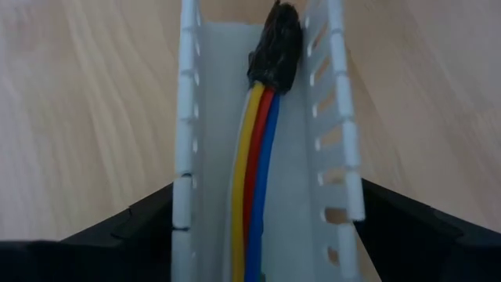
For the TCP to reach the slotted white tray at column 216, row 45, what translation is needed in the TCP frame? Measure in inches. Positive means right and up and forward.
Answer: (-1.1, +2.3, +1.4)
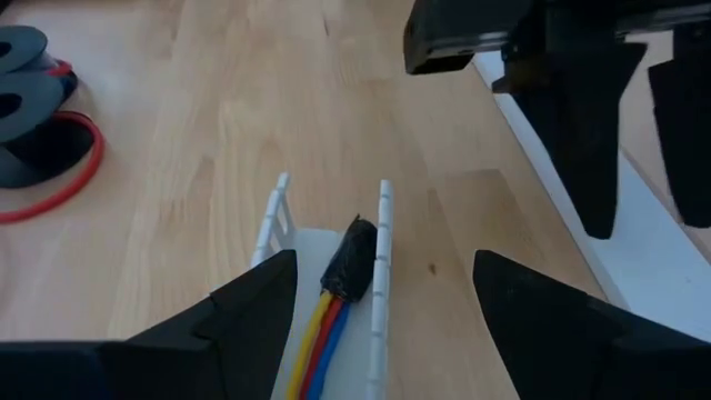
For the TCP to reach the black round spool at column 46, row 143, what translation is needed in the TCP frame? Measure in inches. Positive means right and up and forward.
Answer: (-8.4, +0.5, +5.2)
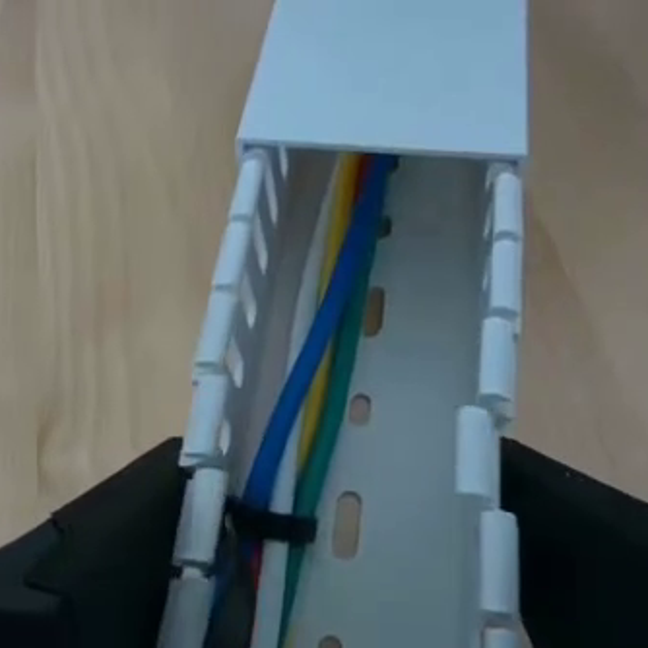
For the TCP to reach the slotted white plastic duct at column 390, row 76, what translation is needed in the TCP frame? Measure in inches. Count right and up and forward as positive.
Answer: (+0.3, +2.5, +1.1)
